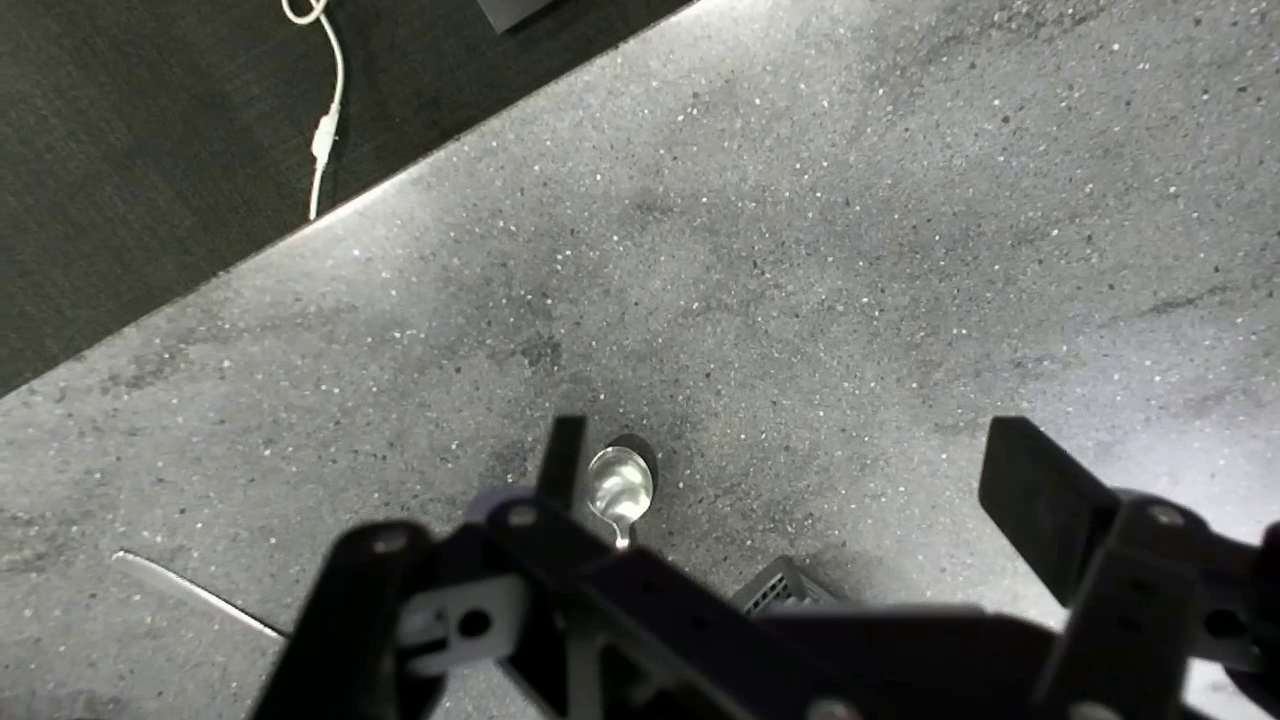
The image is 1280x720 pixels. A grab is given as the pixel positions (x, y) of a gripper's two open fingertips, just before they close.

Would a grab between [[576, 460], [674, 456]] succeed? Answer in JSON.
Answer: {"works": true}

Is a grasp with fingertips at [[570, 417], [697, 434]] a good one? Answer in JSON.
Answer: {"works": false, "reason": "slips"}

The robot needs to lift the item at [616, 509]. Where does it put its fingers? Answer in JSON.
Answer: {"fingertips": [[584, 482], [667, 480]]}

